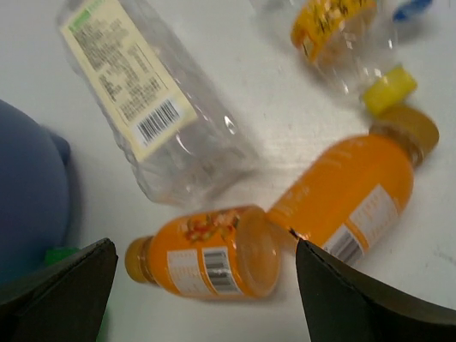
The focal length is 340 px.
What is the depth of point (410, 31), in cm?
24.4
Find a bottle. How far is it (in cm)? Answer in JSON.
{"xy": [216, 255], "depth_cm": 21.0}
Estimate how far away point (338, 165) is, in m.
0.202
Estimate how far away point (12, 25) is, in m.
0.387
